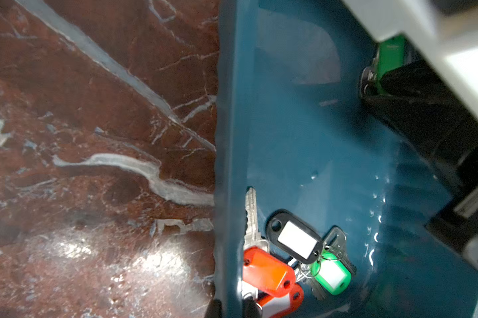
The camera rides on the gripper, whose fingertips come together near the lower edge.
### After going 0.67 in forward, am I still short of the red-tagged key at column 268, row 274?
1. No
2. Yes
2

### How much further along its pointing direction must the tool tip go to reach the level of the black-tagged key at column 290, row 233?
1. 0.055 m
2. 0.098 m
1

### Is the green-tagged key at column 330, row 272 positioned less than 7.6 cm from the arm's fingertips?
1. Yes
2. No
2

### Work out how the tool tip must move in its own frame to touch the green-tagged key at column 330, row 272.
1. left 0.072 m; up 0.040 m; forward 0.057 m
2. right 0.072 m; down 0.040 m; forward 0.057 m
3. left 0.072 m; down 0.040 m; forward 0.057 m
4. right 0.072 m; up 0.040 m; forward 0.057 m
2

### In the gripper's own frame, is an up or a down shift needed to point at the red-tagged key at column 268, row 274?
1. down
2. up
1

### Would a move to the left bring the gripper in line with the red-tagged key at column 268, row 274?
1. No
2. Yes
1

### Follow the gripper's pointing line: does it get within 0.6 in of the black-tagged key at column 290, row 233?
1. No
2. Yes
1

